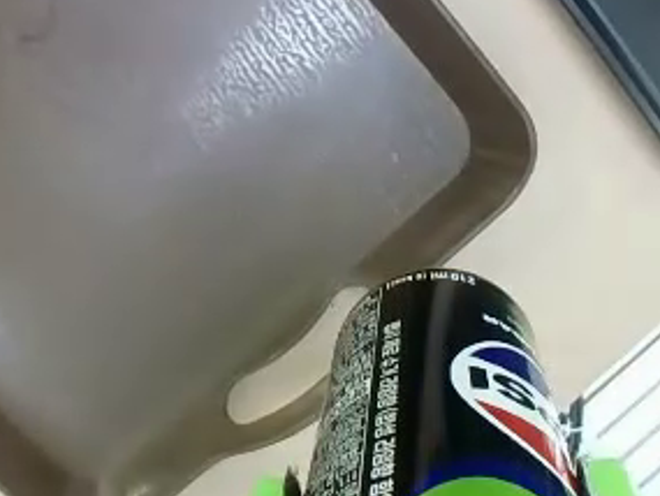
How much more distant from the viewpoint is the surface at column 424, row 367 than the surface at column 531, row 487? A rough figure will do. 3 cm
Check whether the distance from the camera to the surface at column 126, row 446 exceeds 60 cm. Reply YES or NO. NO
What's the camera depth reading for the surface at column 418, row 249? A rough figure will do. 37 cm
What distance separates the surface at column 89, row 12 from the camera? A rough figure will do. 34 cm
does the camera sit more than 20 cm from the surface at column 137, row 453
Reply YES or NO. YES
